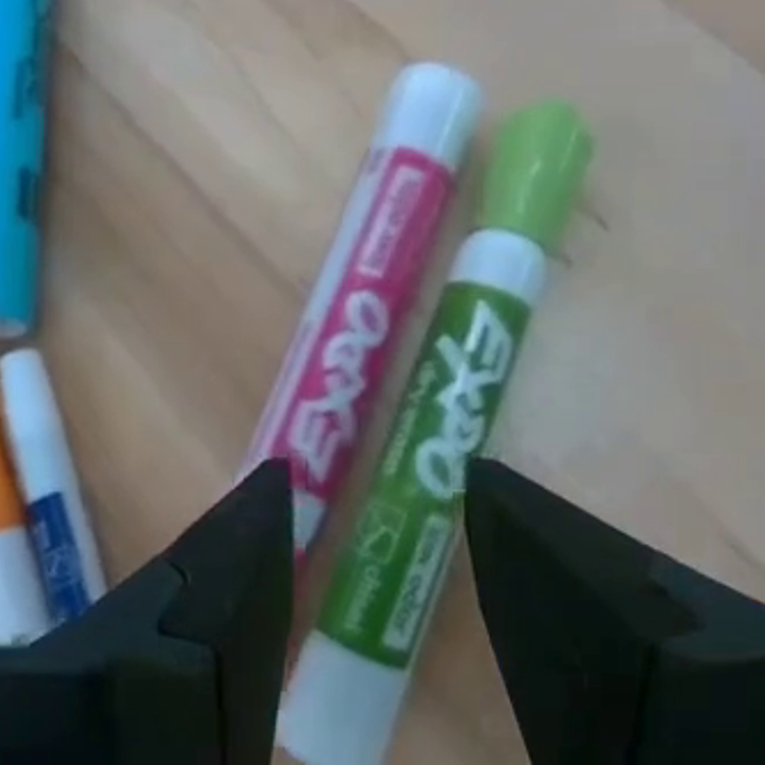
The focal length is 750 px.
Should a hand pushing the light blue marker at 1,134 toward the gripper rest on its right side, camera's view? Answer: no
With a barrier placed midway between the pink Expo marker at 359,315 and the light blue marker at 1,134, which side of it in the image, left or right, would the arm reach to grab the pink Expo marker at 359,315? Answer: right
